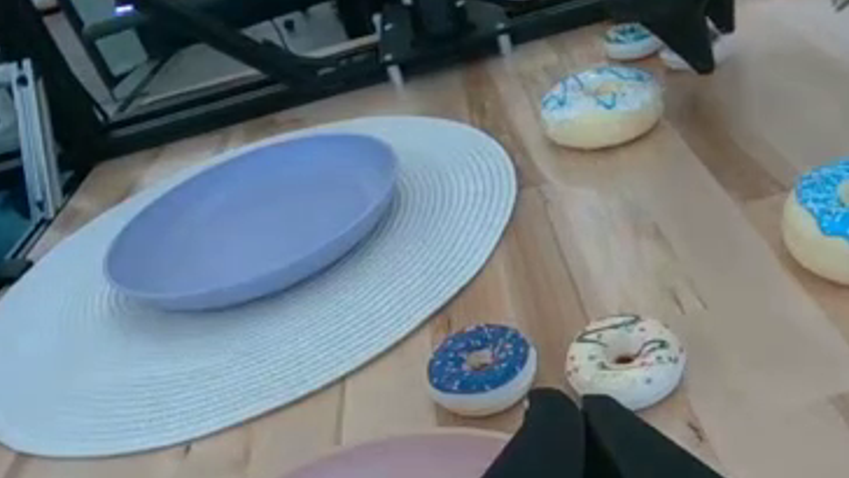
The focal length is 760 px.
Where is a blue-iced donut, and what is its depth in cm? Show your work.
Pixel: (481, 371)
Edges: (427, 370), (535, 370)
Apparent span = 535 − 427 = 108 px
Actual span ≈ 4.7 cm
Distance = focal length × actual span / apparent span = 760 × 4.7 / 108 = 33.1 cm
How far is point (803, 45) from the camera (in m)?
0.562
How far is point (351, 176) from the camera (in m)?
0.527
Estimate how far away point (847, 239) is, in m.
0.321
